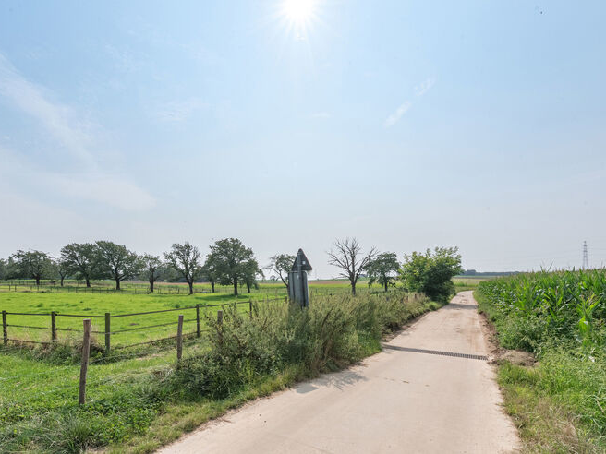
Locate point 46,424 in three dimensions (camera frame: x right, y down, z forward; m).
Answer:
(-3.44, 2.66, 3.86)

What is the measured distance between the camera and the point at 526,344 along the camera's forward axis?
904 cm

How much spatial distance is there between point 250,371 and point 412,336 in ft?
27.9

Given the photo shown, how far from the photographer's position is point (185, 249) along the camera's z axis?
55.3 metres

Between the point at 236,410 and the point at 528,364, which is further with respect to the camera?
the point at 528,364

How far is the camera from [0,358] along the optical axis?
28.0 feet

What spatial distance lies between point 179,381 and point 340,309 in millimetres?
4474

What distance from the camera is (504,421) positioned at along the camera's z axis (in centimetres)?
467

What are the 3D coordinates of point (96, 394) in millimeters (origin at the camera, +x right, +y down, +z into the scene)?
(-3436, 2798, 4824)

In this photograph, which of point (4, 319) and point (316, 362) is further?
point (4, 319)

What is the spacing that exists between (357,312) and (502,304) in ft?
30.3

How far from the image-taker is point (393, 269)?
5144 cm

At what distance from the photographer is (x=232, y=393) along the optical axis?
529cm

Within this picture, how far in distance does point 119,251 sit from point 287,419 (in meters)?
76.0

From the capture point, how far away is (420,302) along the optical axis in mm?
21586

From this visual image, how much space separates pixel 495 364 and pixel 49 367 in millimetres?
12002

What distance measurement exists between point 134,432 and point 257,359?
257 cm

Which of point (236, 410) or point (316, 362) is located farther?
point (316, 362)

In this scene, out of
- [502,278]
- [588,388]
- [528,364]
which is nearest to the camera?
[588,388]

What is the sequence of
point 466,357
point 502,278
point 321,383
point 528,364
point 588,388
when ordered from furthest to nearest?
point 502,278 → point 466,357 → point 528,364 → point 321,383 → point 588,388

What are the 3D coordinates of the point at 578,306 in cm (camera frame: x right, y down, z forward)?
(691, 203, 787)

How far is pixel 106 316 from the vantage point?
27.4 feet

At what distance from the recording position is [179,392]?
16.9 feet
